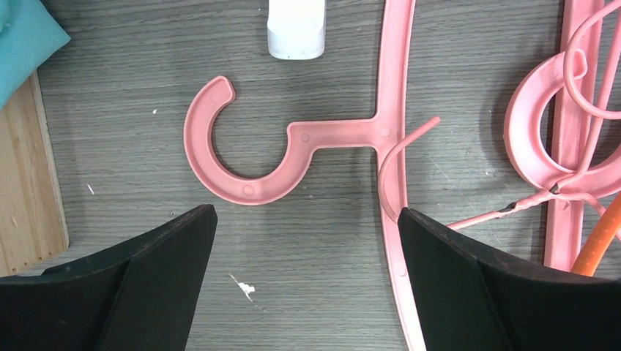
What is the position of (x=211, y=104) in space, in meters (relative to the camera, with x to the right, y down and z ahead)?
(-0.059, -0.043, 0.187)

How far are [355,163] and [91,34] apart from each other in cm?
17.8

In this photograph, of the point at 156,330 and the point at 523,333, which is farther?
the point at 156,330

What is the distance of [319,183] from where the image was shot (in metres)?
0.194

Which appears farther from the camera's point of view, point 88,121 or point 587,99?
point 88,121

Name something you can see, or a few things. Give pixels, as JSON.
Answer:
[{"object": "pink hanger hook", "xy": [245, 191]}]

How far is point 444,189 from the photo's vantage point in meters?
0.188

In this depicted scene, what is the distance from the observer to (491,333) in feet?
0.240

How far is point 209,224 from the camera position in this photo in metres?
0.145

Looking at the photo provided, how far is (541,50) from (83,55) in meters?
0.268

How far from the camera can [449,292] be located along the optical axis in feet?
0.311

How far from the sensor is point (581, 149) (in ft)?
0.546

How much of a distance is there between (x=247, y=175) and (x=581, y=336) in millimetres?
169

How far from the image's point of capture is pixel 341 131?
184 mm

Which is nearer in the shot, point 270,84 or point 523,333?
point 523,333

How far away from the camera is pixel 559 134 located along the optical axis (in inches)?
6.62

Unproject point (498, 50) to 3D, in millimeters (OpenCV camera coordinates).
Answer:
(104, -70, 174)

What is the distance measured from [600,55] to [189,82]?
23.2 cm
